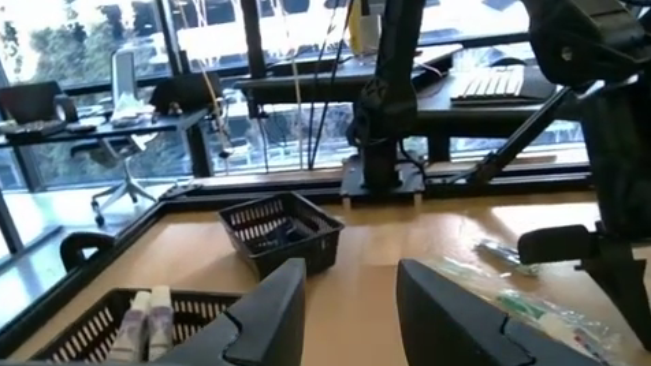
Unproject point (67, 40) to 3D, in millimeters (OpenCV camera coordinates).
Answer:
(-1762, -975, 2975)

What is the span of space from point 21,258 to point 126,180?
842mm

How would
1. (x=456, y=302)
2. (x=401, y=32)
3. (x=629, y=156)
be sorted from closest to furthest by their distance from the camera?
1. (x=456, y=302)
2. (x=629, y=156)
3. (x=401, y=32)

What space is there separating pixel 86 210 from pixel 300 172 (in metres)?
2.914

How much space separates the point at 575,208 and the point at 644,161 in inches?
11.24

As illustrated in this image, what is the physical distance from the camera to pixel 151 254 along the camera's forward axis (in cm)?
59.2

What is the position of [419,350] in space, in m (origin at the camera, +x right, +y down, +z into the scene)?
(0.019, 0.034, 0.089)

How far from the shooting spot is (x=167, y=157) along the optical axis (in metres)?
3.136

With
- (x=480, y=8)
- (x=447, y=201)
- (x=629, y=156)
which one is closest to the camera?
(x=629, y=156)

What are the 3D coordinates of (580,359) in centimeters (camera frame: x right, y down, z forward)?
(3.5, 2.5, 6.1)

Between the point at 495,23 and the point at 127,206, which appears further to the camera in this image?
the point at 127,206

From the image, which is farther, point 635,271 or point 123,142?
point 123,142

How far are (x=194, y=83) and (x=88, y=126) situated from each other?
21.13 inches

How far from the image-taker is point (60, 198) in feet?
11.069

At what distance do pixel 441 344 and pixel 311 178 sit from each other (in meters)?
0.703

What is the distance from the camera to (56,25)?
295.0 centimetres

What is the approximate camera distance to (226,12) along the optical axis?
2819 mm

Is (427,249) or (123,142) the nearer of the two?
(427,249)

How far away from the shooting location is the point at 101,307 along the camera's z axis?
1.279 ft

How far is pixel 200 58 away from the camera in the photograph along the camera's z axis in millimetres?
2928

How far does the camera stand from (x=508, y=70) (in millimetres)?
1164

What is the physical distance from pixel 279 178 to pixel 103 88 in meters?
2.772

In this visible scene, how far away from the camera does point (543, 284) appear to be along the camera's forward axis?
0.436 m
